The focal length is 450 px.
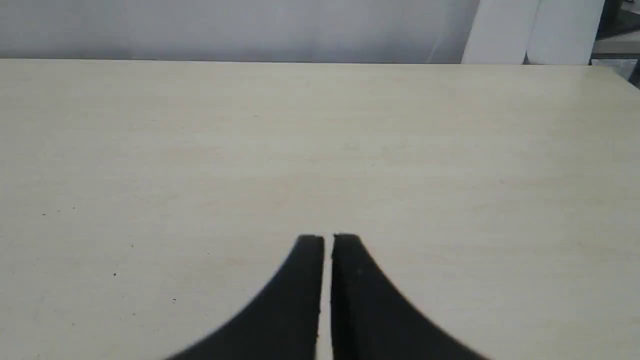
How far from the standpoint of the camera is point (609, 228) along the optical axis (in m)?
0.396

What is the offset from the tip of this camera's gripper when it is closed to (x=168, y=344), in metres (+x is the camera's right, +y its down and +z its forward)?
(-0.098, 0.084, 0.162)

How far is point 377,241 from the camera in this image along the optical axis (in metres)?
0.368

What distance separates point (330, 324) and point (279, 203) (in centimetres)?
29.3

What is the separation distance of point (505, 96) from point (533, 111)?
4.8 cm

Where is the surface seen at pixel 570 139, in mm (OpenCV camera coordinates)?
(291, -34, 523)

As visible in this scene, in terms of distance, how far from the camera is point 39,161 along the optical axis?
44.2cm

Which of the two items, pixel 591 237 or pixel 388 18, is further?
pixel 388 18

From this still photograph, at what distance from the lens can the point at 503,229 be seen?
388 millimetres

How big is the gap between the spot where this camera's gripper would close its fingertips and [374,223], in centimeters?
27.0

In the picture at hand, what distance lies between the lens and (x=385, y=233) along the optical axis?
37.7cm

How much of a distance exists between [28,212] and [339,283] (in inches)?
14.92

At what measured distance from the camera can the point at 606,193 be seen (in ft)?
1.443

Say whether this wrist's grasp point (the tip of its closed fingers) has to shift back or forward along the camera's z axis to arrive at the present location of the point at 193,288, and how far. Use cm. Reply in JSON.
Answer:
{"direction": "forward", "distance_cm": 19.9}

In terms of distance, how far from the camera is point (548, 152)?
0.498 metres

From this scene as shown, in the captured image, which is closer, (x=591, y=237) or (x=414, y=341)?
(x=414, y=341)

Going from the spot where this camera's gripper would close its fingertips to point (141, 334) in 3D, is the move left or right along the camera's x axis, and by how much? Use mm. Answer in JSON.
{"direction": "left", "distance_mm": 117}

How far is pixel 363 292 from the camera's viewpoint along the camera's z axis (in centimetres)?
8.5

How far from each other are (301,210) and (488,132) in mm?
267

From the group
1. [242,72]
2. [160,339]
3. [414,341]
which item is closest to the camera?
[414,341]

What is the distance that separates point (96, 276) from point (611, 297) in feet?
1.235

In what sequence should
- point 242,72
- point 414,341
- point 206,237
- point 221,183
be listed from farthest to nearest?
point 242,72, point 221,183, point 206,237, point 414,341

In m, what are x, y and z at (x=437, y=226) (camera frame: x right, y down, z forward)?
(0.101, 0.050, 0.387)

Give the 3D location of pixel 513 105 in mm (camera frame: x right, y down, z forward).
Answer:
(254, -84, 594)

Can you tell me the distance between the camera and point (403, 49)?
2.319 ft

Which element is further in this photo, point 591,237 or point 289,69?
point 289,69

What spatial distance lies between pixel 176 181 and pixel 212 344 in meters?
0.379
